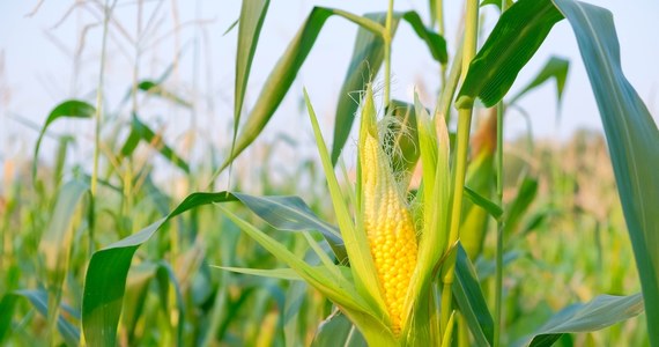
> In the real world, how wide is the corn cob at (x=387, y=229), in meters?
Approx. 0.040 meters
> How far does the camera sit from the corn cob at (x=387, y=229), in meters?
Approx. 1.010 meters
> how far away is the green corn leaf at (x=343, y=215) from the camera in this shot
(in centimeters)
Approx. 100.0 centimeters
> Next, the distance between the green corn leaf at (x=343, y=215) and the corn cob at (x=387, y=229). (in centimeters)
Approx. 4.1 centimeters
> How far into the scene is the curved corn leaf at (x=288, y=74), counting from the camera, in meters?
Approx. 1.182 meters
